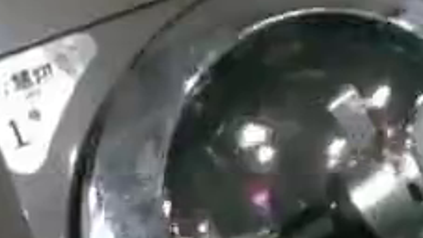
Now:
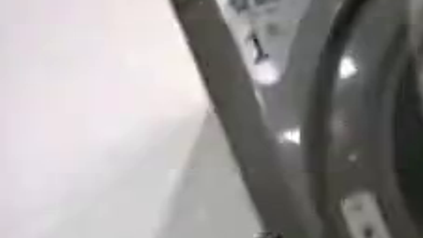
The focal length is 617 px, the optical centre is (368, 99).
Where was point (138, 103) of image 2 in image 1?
out of view
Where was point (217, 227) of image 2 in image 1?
out of view
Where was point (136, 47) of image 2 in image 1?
out of view
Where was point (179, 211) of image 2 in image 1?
out of view
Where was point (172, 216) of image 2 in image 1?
out of view
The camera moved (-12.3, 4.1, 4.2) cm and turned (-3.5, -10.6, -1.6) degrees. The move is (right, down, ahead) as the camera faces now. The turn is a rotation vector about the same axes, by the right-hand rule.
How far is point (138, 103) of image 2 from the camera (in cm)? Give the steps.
Same point in image 1: out of view, so can't triangulate
Depth: about 146.6 cm
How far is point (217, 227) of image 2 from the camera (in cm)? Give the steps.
Same point in image 1: out of view, so can't triangulate
Depth: about 141.7 cm
